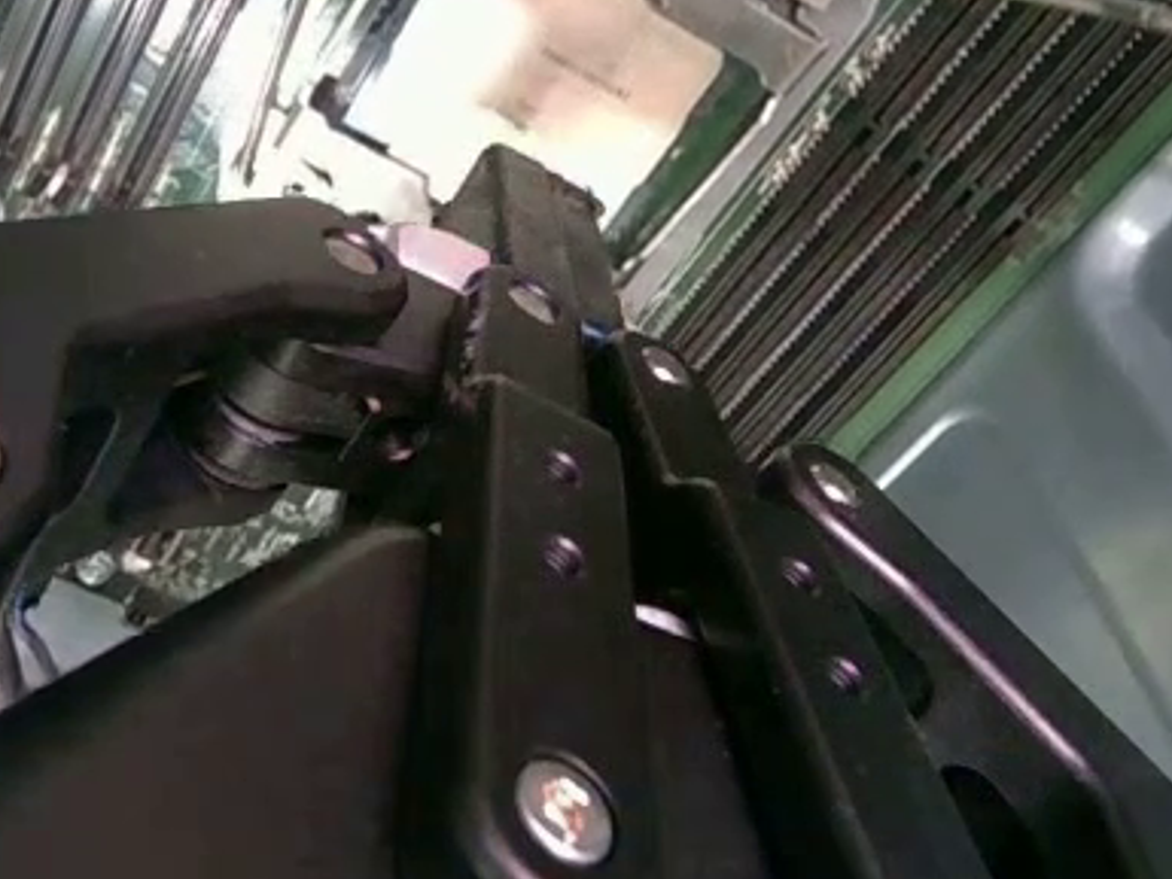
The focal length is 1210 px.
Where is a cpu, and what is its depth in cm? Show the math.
Location: (552, 50)
Opposite edges: (416, 10), (654, 169)
Size in the image = √((654 - 416)² + (169 - 10)²) = 286 px
True size ≈ 4.4 cm
Depth = focal length × true size / size in the image = 1210 × 4.4 / 286 = 18.6 cm
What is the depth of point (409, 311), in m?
0.120
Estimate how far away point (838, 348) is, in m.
0.208
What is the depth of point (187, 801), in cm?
6.1
